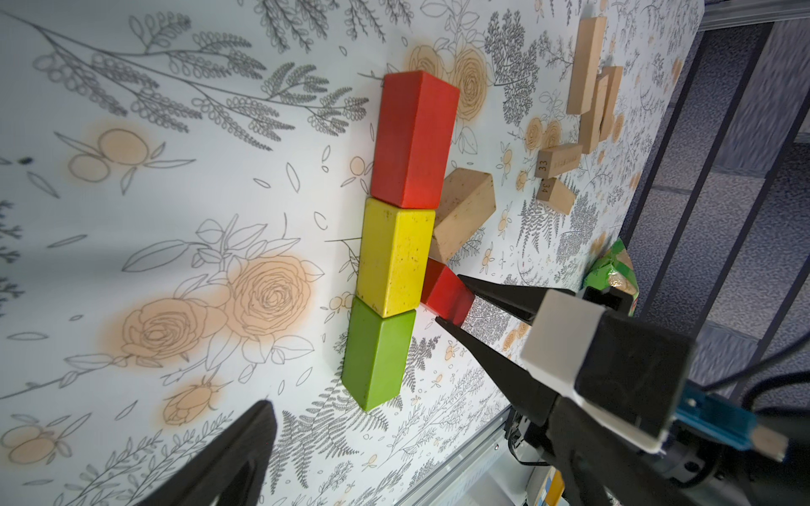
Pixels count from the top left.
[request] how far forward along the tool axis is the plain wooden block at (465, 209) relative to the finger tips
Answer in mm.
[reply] ~111 mm
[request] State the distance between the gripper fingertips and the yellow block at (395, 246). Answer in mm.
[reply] ~76 mm
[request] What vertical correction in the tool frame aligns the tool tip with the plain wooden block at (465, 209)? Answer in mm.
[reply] 28 mm up
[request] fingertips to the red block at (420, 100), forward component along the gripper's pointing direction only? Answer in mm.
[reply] ~85 mm
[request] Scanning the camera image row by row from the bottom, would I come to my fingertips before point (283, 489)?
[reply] no
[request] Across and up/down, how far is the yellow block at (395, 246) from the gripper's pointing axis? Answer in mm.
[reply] 7 mm left / 22 mm up
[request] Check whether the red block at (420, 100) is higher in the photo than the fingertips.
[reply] yes
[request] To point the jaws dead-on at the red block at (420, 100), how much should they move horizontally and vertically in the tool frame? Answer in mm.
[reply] 5 mm right / 87 mm up
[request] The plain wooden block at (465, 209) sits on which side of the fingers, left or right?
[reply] right
